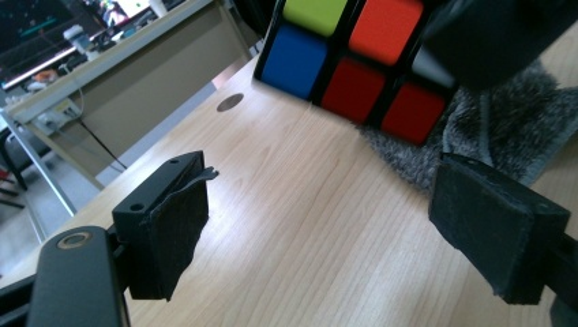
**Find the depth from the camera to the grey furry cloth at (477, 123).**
19.0 centimetres

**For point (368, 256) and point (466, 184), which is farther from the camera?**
Point (368, 256)

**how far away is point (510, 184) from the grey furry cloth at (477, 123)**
13.8 centimetres

